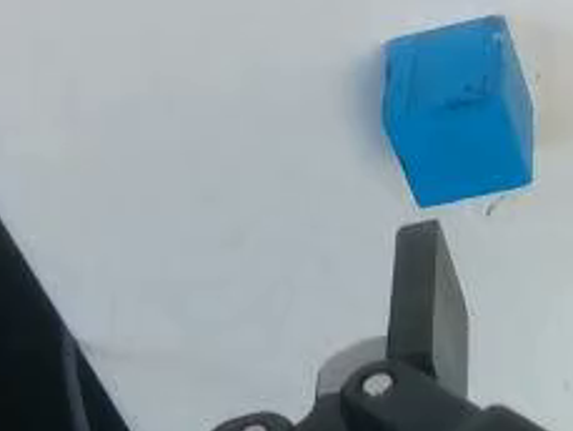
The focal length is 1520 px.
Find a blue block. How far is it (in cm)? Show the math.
Location: (461, 109)
Edge pixels: (438, 29), (475, 195)
Size in the image = √((475 - 438)² + (195 - 29)²) = 170 px
Physical size ≈ 6.7 cm
Distance from the camera = focal length × physical size / size in the image = 1520 × 6.7 / 170 = 59.9 cm
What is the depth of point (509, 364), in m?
0.757
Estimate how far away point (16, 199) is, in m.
0.688
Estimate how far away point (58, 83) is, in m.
0.640
